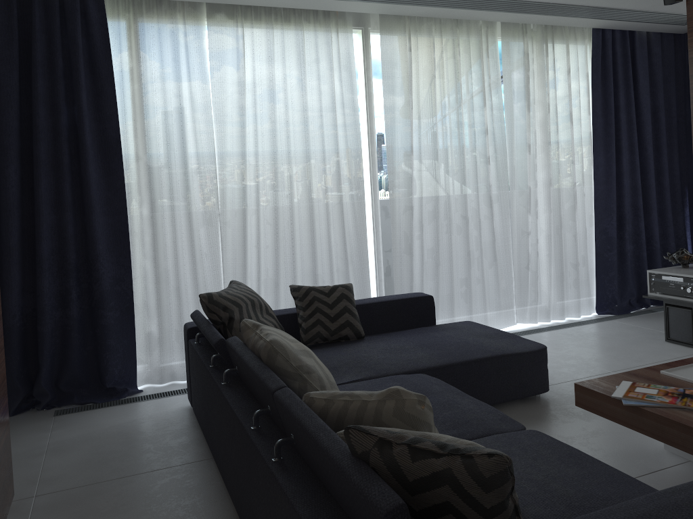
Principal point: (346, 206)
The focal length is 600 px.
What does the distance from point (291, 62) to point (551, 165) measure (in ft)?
7.82

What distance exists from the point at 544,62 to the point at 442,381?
3289 millimetres

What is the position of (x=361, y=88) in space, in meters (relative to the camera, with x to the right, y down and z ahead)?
(0.11, -0.92, 4.67)

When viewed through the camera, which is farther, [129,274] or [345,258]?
[345,258]

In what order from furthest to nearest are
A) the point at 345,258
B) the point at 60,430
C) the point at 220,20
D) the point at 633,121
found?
the point at 633,121 > the point at 345,258 > the point at 220,20 > the point at 60,430

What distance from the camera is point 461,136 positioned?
4.78m

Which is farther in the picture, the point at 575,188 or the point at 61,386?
the point at 575,188

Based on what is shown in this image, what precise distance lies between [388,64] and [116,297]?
101 inches

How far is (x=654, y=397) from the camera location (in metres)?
2.33

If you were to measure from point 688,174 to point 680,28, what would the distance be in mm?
1370

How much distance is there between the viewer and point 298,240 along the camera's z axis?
4.39m

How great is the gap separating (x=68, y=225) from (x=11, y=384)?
3.27 feet

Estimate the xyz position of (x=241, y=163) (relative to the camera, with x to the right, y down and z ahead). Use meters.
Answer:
(-0.73, -0.29, 4.15)

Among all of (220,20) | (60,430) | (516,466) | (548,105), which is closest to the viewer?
(516,466)

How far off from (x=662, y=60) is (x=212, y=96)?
4.25m

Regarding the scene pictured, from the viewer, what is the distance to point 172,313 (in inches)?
160

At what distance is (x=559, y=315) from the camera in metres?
5.18

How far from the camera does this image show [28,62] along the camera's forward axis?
3688 millimetres

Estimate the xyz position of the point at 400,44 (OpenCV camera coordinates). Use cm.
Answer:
(42, -125, 464)

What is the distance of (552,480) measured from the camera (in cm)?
178

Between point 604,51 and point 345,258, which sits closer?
point 345,258

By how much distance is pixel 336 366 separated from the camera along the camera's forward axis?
3.08 meters

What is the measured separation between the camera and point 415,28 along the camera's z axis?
466 centimetres
